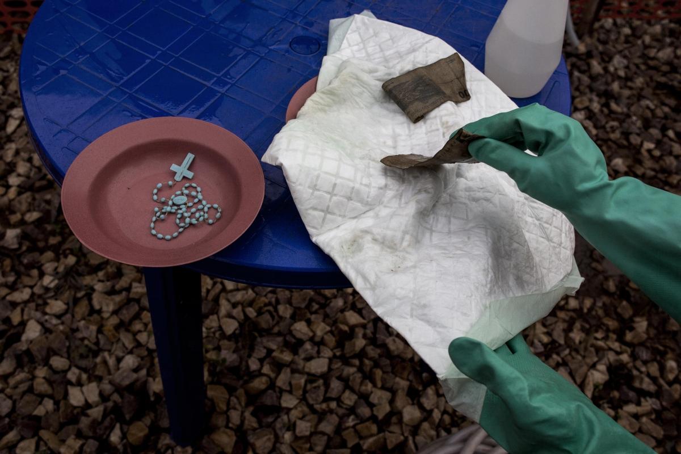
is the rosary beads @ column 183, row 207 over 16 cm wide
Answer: no
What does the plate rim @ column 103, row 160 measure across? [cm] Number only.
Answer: 24.0
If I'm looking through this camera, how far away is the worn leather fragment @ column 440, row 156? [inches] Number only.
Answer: 41.3
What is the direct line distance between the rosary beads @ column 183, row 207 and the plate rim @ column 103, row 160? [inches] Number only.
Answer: 4.4
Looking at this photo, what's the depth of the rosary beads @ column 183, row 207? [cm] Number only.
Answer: 108.3
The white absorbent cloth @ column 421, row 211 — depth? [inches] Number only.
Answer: 42.7
